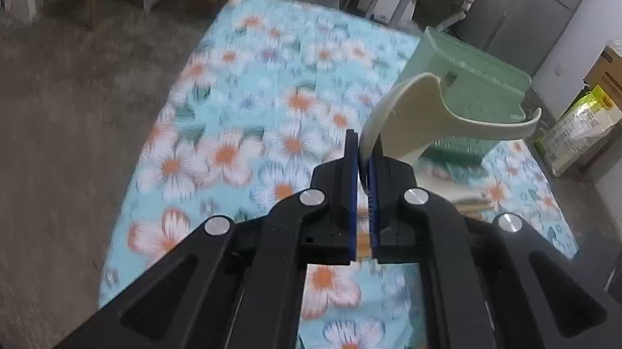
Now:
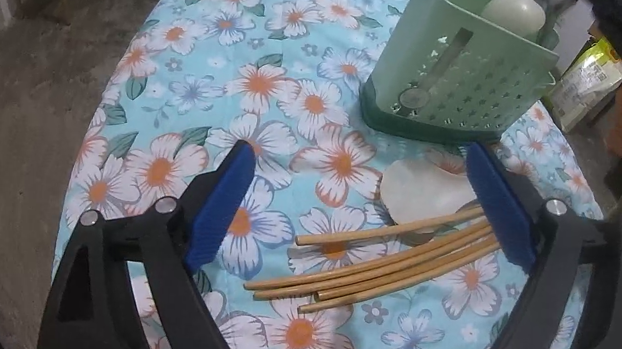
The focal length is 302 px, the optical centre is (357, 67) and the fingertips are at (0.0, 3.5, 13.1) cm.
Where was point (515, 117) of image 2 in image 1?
[492, 144]
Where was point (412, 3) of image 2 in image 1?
[417, 52]
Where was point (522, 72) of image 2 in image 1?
[494, 106]
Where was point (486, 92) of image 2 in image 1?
[467, 120]
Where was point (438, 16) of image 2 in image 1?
[434, 63]
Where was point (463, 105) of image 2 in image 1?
[449, 129]
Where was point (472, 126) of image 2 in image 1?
[456, 147]
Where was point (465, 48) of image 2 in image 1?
[451, 86]
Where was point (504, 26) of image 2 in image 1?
[479, 72]
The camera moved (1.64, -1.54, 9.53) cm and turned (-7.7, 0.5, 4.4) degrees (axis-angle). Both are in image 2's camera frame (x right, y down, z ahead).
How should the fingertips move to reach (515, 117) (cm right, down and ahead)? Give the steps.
In image 1: (492, 144)
Lens distortion: too large to triangulate
Depth by eye ~ 29.5 cm
Right of the camera ~ 17.3 cm
Down from the camera ~ 5.5 cm
Offset = (right, down, depth) - fingertips = (17.3, 5.5, 29.5) - (0.0, 3.5, 13.1) = (17.3, 2.0, 16.4) cm
Between the fingers? no
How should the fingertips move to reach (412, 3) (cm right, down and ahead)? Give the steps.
In image 1: (417, 52)
Lens distortion: small
Corrected for the turn = (417, 52) rotated by (7.7, -0.5, -4.4) degrees = (412, 6)
Parallax in y = 6 - 3 = 3 px, too small to triangulate
Depth by eye ~ 23.7 cm
Right of the camera ~ 4.5 cm
Down from the camera ~ -5.1 cm
Offset = (right, down, depth) - fingertips = (4.5, -5.1, 23.7) - (0.0, 3.5, 13.1) = (4.5, -8.6, 10.6) cm
Between the fingers? no
